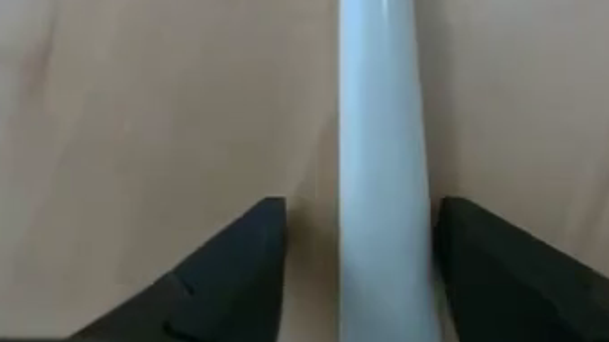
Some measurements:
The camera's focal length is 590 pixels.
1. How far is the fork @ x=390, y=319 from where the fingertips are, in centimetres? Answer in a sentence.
The fork @ x=390, y=319 sits 2.4 centimetres from the gripper's fingertips.
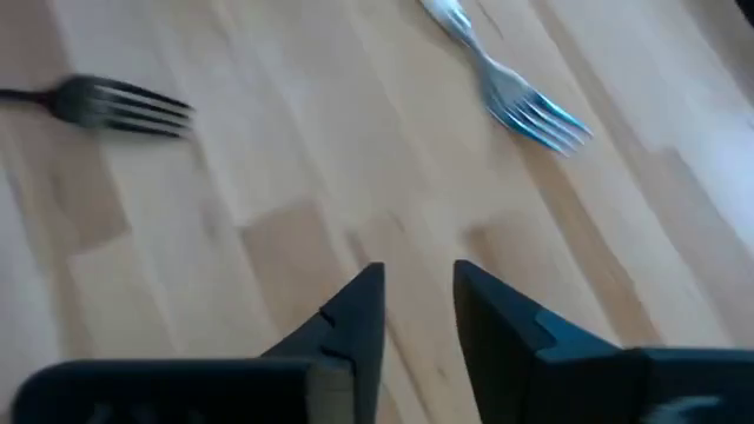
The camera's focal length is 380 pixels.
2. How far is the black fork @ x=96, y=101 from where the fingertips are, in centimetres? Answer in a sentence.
The black fork @ x=96, y=101 sits 17.2 centimetres from the gripper's fingertips.
